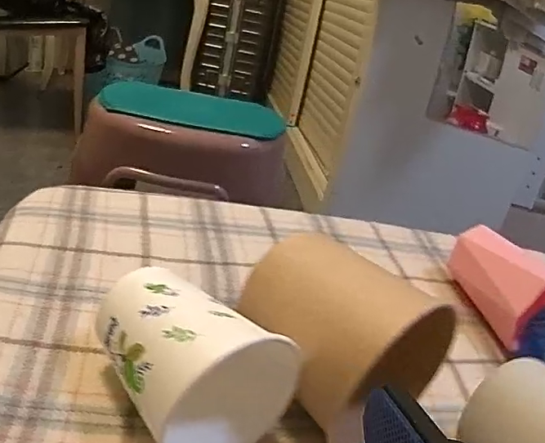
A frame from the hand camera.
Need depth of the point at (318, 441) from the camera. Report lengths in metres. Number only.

0.24

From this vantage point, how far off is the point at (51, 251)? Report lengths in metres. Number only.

0.31

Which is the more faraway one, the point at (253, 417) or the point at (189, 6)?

point at (189, 6)

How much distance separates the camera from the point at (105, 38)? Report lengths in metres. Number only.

1.62

